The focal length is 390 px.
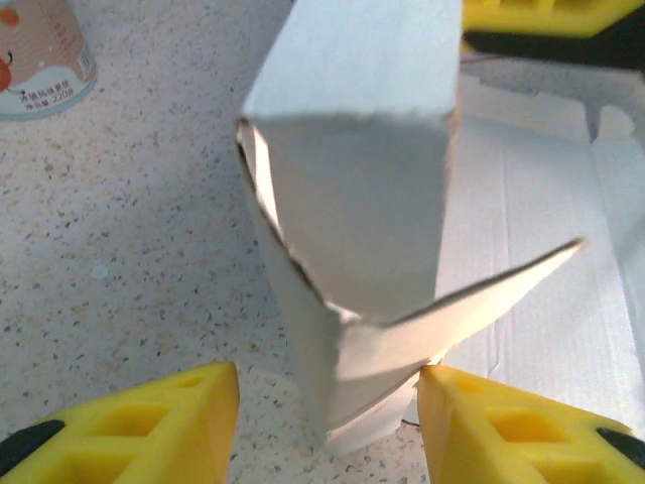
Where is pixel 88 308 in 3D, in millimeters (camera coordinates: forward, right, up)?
(168, -101, -29)

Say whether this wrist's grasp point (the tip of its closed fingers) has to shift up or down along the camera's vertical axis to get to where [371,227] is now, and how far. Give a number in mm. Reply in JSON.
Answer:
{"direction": "up", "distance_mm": 36}

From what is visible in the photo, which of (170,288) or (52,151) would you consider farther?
(52,151)

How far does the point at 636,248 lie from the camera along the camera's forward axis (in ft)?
0.716

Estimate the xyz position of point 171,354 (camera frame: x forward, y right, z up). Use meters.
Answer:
(0.162, -0.063, -0.047)

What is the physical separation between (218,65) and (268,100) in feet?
0.782

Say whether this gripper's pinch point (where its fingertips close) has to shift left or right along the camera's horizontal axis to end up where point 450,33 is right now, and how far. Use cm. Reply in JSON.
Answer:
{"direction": "right", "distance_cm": 1.7}

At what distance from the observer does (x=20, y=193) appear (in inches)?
7.60

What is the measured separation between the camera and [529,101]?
27.6 cm

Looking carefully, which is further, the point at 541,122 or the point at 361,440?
the point at 541,122

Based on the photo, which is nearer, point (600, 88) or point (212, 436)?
point (212, 436)

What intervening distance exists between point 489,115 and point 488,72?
4.9 centimetres

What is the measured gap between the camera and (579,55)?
0.263ft

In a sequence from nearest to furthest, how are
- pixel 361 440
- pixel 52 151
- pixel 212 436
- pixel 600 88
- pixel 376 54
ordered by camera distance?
pixel 376 54
pixel 212 436
pixel 361 440
pixel 52 151
pixel 600 88

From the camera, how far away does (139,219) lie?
193mm

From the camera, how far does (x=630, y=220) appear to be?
0.751 feet

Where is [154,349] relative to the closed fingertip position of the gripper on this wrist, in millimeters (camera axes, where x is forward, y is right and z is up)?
(70, -71, -11)

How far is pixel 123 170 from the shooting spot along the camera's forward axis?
0.207 meters

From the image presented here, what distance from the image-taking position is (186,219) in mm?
196

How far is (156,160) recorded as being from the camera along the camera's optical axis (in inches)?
8.37

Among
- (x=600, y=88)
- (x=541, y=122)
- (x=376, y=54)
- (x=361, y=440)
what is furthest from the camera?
(x=600, y=88)

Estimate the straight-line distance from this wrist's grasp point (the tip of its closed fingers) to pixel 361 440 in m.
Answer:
0.063

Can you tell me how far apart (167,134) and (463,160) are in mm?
175

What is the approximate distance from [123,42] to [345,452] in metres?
0.279

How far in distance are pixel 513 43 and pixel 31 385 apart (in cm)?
19.5

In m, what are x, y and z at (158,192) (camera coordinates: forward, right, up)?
(0.203, -0.085, 0.026)

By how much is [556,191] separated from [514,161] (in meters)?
0.030
